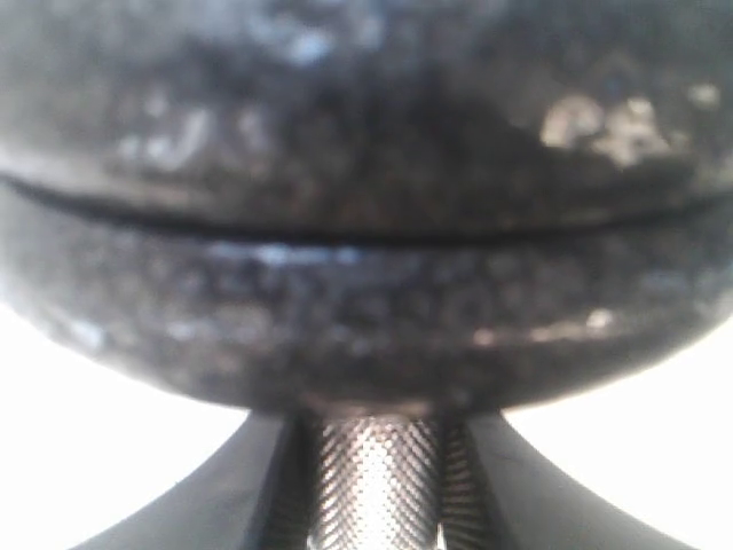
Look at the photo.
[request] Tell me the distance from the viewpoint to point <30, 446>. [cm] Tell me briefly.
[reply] The estimated depth of point <30, 446> from the camera is 16.8 cm.
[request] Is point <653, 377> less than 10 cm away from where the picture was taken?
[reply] no
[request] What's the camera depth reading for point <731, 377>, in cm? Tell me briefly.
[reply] Point <731, 377> has a depth from the camera of 19.4 cm.
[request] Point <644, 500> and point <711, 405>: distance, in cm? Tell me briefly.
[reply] Point <644, 500> and point <711, 405> sit about 4.0 cm from each other.
